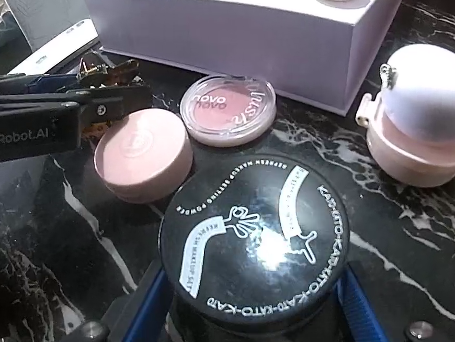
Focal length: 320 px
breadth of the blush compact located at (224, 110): 0.055 m.
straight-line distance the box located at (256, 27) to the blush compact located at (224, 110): 0.050 m.
